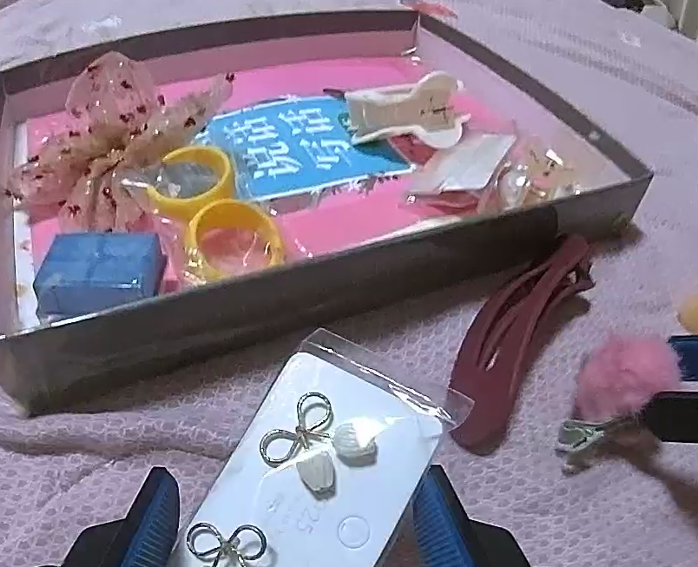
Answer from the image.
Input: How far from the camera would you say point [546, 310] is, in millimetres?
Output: 190mm
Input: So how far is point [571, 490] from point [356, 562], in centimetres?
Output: 9.9cm
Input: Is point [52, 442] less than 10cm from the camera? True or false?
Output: false
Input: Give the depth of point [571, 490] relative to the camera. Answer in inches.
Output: 6.4in
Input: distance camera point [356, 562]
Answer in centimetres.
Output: 10.0cm
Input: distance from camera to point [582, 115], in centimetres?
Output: 28.0cm
